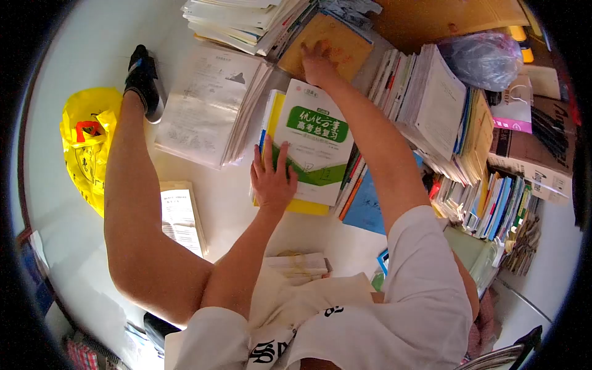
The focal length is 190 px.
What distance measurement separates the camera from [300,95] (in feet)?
1.432

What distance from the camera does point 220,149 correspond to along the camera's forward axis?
40.3 centimetres

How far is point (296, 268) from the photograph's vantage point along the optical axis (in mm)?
551

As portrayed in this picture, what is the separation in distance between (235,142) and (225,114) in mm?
73

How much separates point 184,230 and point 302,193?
1.261 ft

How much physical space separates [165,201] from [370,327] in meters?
0.570

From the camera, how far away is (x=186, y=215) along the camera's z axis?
48.0cm

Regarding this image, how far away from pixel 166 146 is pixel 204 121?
117 millimetres

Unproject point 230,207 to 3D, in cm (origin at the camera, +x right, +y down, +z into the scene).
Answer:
(-20.4, 6.9, 52.5)

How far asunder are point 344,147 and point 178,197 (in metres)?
0.490

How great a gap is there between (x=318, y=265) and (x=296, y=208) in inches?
9.25

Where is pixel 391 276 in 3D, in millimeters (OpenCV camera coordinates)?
(134, 135, 229)

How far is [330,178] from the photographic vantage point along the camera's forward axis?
0.508 metres

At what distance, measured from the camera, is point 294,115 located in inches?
17.65

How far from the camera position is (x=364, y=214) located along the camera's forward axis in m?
0.539

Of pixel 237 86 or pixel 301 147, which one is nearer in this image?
pixel 237 86

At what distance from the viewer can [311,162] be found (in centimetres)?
48.4

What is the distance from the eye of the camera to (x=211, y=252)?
21.37 inches

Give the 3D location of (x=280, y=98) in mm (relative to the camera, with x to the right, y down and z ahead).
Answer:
(-47, -207, 426)
